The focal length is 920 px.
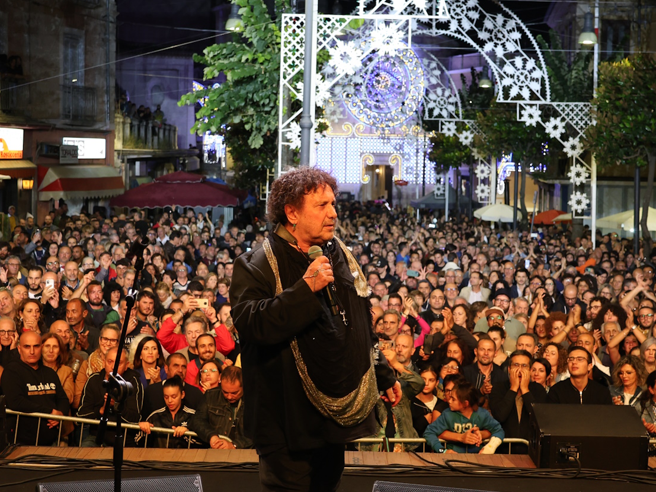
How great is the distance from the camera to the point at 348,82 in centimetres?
1805

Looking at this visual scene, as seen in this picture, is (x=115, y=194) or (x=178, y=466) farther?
(x=115, y=194)

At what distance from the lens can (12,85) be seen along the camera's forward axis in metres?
27.8

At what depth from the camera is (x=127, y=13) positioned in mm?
51659

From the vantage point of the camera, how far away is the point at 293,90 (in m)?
14.7

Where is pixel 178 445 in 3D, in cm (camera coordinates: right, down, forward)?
(-115, 153, 705)

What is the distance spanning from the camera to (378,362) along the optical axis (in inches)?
167

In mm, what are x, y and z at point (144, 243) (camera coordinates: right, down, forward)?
(-898, -13, 4509)

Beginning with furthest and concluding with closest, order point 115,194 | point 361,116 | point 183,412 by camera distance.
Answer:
1. point 115,194
2. point 361,116
3. point 183,412

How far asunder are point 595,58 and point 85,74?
18688mm

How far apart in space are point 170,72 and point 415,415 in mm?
44940

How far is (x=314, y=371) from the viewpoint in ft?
12.8

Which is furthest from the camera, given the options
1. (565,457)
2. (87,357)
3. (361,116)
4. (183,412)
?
(361,116)

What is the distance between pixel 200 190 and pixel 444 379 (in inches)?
730

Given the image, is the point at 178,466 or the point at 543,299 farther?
the point at 543,299

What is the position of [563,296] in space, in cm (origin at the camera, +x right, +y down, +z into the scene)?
(327, 70, 1272)

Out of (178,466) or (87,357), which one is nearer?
(178,466)

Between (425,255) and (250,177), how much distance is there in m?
10.3

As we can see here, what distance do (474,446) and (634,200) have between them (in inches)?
639

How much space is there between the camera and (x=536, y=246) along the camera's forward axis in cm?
2192

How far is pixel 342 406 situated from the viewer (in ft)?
12.8

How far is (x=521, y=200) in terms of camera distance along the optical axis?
35358mm

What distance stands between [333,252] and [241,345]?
58cm
